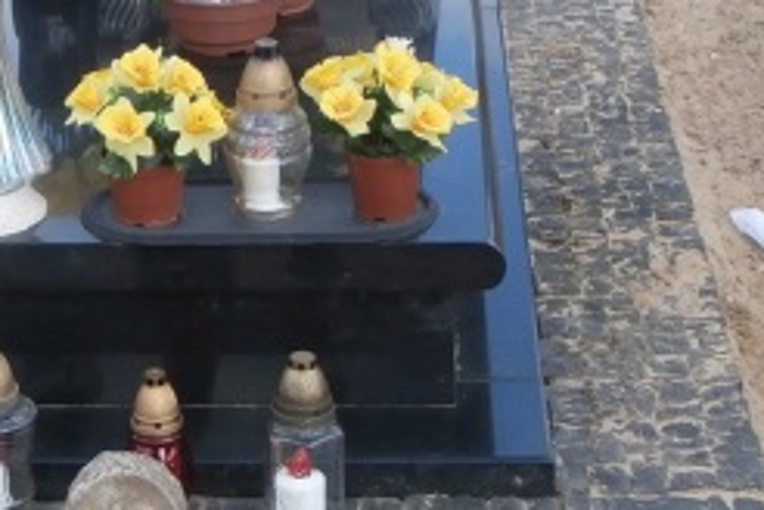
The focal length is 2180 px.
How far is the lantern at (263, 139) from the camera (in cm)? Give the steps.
Opposite edges: (277, 41), (245, 214)
Actual size ≈ 23.1 cm
Size in the image = sqrt((277 - 245)^2 + (214 - 41)^2) = 176 px
Distance from the camera = focal length * actual size / size in the image = 2180 * 23.1 / 176 = 286.1 cm
